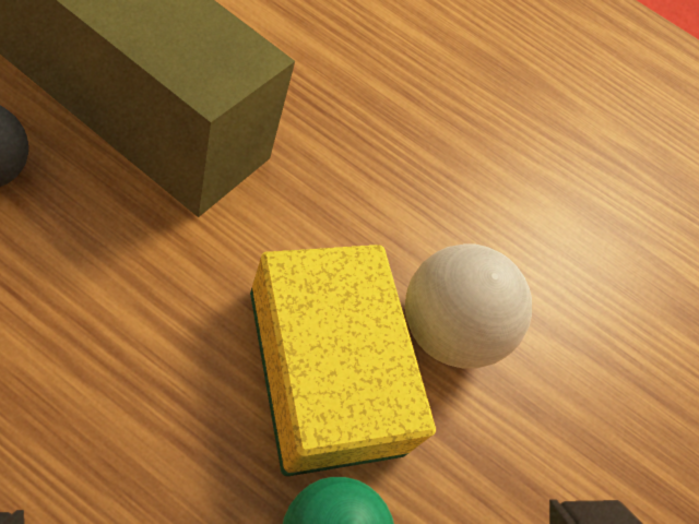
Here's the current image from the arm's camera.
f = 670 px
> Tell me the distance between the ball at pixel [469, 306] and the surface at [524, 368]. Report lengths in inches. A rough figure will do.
around 3 in
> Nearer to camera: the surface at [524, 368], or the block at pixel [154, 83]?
the block at pixel [154, 83]
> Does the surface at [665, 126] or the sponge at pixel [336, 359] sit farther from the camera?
the surface at [665, 126]
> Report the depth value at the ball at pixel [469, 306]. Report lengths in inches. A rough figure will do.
around 11 in
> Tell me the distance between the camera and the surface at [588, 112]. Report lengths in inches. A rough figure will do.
around 18 in
